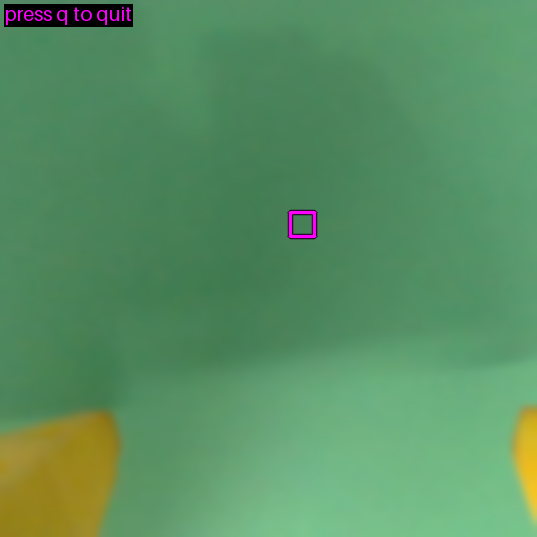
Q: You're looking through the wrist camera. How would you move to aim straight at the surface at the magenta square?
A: left by 0.3 centimeters, up by 4.0 centimeters
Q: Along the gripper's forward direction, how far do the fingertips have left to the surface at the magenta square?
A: around 2.1 centimeters
